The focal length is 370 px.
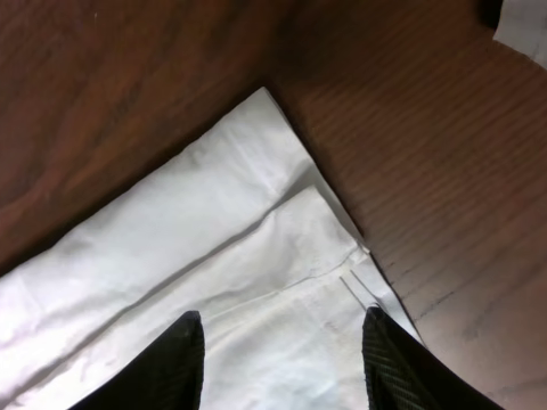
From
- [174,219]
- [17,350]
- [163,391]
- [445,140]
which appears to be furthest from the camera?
[17,350]

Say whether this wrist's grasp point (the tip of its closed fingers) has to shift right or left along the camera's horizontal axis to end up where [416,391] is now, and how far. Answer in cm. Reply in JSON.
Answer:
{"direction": "right", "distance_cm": 2.2}

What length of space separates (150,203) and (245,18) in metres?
0.106

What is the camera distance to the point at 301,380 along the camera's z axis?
211 millimetres

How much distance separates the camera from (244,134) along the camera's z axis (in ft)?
0.605

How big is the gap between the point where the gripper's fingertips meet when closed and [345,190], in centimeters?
10.4

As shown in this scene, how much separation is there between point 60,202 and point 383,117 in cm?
18.0

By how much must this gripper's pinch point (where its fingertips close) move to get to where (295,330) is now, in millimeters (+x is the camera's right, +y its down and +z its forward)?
(11, 35, 110)

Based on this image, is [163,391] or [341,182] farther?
[341,182]

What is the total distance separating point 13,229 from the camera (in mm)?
219

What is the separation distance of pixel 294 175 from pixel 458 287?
101mm

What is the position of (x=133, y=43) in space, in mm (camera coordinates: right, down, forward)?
(-69, -80, 183)

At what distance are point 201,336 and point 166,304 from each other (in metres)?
0.130

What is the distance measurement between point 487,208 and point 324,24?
11.6 cm

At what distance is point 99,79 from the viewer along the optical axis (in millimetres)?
190

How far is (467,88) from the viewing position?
16.4cm

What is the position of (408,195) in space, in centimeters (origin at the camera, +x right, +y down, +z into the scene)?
(6.6, -0.5, 17.9)

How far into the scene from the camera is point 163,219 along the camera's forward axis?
7.98 inches

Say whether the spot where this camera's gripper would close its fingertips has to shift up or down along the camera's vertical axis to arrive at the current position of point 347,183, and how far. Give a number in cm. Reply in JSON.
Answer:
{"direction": "up", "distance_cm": 4.5}

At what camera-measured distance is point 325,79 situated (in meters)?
0.173

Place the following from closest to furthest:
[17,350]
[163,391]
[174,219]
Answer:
[163,391] → [174,219] → [17,350]

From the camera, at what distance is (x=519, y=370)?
19.0 cm

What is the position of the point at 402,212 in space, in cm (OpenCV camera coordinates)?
(6.4, 0.4, 18.1)

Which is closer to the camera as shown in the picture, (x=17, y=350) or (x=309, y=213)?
(x=309, y=213)

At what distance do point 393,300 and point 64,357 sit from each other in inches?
8.01

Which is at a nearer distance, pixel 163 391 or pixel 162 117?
pixel 163 391

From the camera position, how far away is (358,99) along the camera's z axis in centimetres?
17.3
